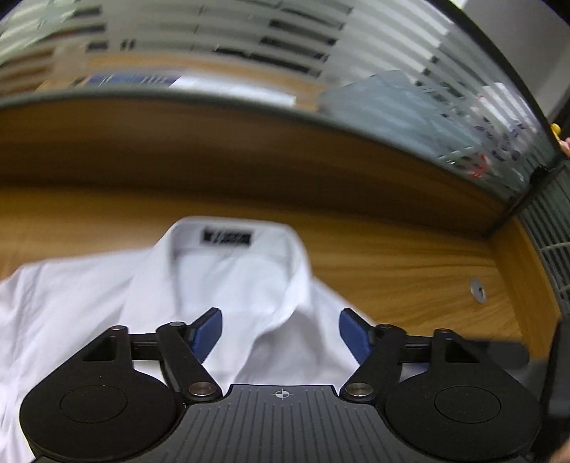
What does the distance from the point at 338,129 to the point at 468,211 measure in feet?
1.200

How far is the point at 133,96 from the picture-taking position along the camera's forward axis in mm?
199

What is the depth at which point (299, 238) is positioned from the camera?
0.319 m

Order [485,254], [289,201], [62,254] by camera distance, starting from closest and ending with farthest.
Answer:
[62,254] < [289,201] < [485,254]

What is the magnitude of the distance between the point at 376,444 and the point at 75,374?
0.080 meters

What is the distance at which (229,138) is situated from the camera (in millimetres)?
263

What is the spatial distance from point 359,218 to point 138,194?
12.13 inches

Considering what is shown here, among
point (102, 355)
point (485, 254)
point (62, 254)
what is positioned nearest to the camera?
point (102, 355)

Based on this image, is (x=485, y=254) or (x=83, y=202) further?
(x=485, y=254)

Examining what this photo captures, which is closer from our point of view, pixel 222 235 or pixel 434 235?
pixel 222 235

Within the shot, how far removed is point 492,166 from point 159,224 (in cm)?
55.4

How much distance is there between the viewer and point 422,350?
8.0 centimetres

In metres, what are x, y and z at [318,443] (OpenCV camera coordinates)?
(0.007, 0.039, 0.043)

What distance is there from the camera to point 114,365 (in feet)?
0.201

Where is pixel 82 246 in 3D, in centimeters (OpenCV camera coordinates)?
(-21.0, -0.2, 21.9)

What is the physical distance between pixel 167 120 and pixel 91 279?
168 mm

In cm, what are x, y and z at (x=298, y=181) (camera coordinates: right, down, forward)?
(1.8, -8.4, 32.7)

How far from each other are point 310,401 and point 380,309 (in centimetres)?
27.4

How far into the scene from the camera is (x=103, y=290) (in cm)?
18.8

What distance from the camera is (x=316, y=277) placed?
11.64 inches

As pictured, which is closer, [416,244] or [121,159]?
[121,159]

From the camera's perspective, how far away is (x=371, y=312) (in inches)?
11.68

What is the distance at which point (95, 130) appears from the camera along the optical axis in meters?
0.215
